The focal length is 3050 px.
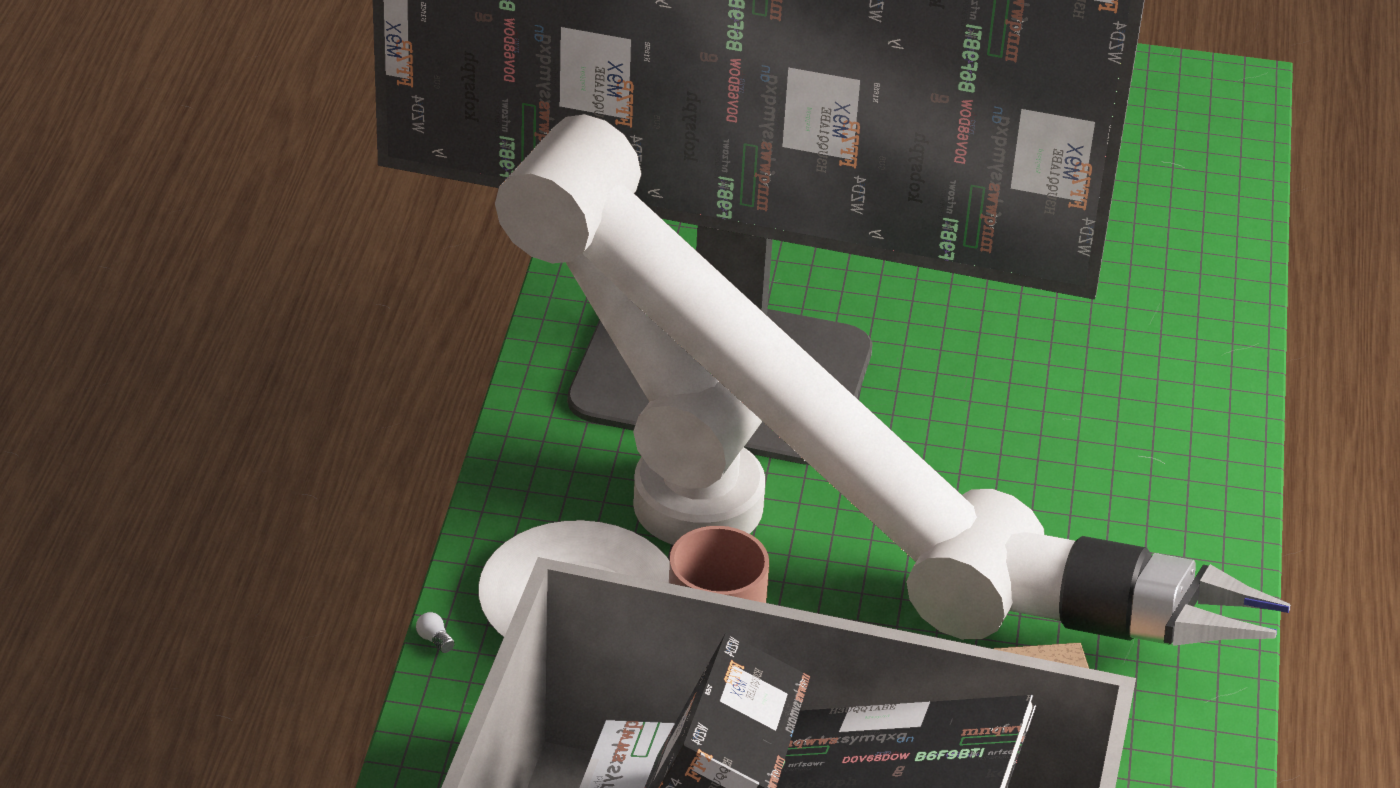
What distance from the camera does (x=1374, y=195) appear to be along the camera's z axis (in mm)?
4055

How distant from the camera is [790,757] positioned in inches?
77.64

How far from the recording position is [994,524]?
217.5cm

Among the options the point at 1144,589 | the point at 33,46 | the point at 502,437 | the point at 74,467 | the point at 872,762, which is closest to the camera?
the point at 872,762

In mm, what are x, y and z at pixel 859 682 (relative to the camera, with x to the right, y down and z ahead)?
(105, 190, 2013)

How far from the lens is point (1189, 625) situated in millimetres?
2096

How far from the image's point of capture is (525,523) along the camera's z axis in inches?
90.43

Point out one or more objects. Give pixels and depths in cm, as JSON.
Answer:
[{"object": "bulb", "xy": [434, 631], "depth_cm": 218.5}]

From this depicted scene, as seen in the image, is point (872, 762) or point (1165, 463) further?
point (1165, 463)

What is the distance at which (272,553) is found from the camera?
11.309 ft

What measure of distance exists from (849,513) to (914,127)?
302mm

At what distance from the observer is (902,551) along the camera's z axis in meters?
2.29

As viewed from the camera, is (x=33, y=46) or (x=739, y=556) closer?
(x=739, y=556)

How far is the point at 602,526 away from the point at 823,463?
0.20 meters

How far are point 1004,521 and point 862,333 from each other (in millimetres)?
333

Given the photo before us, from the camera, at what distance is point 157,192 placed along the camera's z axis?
12.944 ft

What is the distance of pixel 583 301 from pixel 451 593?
356 mm

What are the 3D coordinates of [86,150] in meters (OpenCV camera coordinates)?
(-0.806, -0.320, 4.008)
